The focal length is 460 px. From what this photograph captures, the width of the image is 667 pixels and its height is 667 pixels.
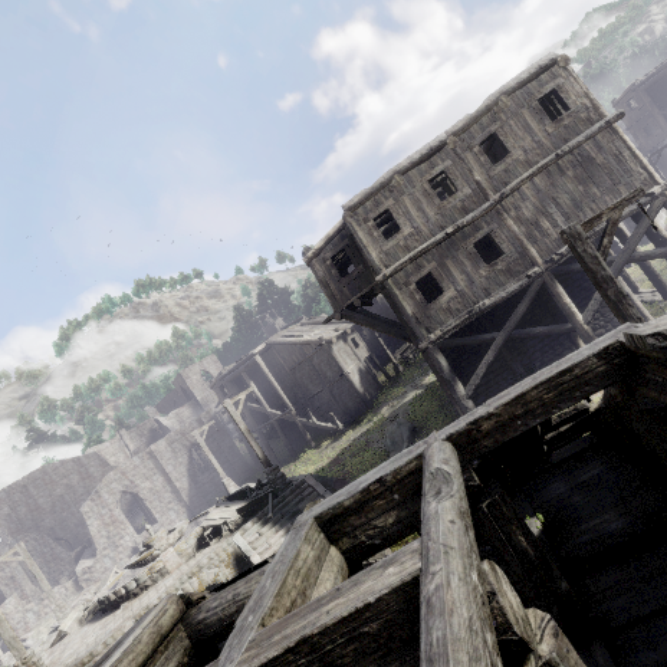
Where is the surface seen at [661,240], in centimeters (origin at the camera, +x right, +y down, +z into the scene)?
(1233, -347, 1656)

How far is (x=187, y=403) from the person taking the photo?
228 ft

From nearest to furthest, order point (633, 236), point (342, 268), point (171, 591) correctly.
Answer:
point (633, 236)
point (171, 591)
point (342, 268)

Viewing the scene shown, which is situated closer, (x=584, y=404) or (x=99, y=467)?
(x=584, y=404)

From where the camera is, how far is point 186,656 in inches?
240

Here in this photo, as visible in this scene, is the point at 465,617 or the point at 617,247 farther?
the point at 617,247

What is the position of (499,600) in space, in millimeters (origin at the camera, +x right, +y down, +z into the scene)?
(1105, 1764, 2986)

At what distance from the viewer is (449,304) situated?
16.0 meters

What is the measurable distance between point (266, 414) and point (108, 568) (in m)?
17.3

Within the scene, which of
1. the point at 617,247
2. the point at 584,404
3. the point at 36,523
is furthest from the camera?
the point at 36,523

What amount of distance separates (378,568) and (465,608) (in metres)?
1.08

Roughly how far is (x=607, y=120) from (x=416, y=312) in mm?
8950

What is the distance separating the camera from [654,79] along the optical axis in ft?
127

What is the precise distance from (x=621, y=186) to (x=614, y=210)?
29.0ft

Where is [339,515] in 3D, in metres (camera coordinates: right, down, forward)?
(0.10, 2.28, 5.76)

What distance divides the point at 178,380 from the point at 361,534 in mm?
69511

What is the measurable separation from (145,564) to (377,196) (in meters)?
19.0

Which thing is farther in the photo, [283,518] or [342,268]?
[342,268]

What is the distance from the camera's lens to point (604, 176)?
1497 centimetres

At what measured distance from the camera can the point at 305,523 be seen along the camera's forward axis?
577cm

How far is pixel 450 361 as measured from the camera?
1817 cm

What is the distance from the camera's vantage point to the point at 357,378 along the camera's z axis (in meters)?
36.8

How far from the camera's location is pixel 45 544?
45.4 m
